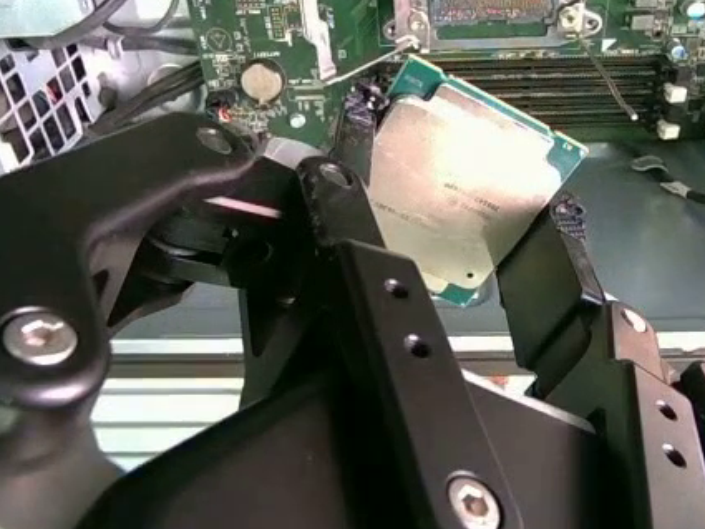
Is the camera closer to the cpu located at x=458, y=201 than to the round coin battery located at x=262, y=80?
Yes
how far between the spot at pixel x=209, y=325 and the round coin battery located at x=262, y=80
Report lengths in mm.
That's roughly 139 millimetres.
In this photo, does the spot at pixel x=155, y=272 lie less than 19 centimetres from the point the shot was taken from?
Yes
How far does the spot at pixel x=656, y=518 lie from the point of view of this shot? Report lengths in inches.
2.9 inches or so.
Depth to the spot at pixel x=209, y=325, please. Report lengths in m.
I'd estimate 0.241 metres.
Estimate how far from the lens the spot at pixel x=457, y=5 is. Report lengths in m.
Somewhere near 0.293 metres.
